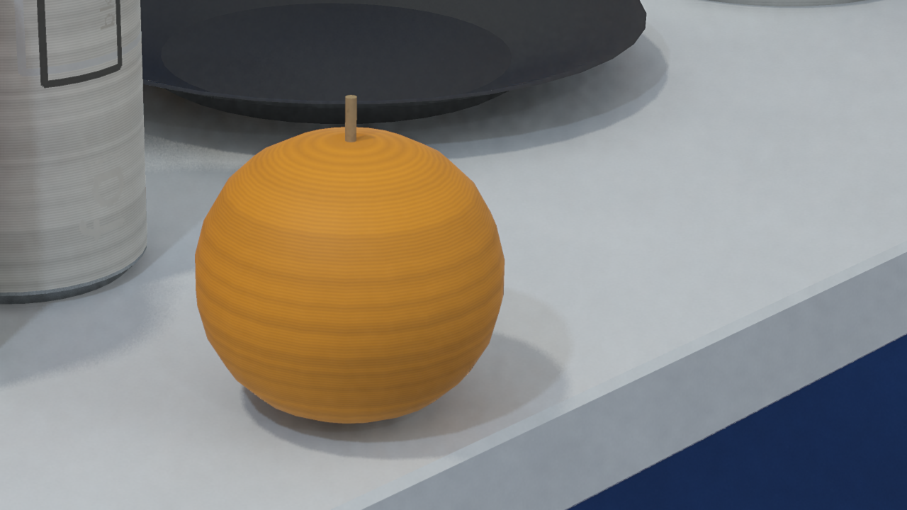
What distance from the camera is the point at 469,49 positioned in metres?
0.78

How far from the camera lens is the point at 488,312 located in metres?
0.51

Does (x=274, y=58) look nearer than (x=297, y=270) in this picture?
No

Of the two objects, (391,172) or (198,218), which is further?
(198,218)

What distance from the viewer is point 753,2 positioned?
850mm

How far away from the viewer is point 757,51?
79.9 centimetres

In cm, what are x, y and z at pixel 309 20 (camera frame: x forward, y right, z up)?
(80.6, -5.0, 8.2)

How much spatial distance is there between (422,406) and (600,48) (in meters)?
0.25

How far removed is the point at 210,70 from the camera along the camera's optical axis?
75.2 centimetres

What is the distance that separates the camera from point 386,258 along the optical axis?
491mm

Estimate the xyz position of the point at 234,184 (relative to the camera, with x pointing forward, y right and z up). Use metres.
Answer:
(0.512, -0.049, 0.016)

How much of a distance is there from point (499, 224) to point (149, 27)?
0.20 m

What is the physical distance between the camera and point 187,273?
0.61m

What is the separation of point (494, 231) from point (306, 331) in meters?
0.05

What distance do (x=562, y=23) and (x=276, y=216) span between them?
307 millimetres

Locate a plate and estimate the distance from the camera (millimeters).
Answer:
(373, 52), 774 millimeters

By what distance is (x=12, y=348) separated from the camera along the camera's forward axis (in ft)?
1.84

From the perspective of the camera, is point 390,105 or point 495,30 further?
point 495,30
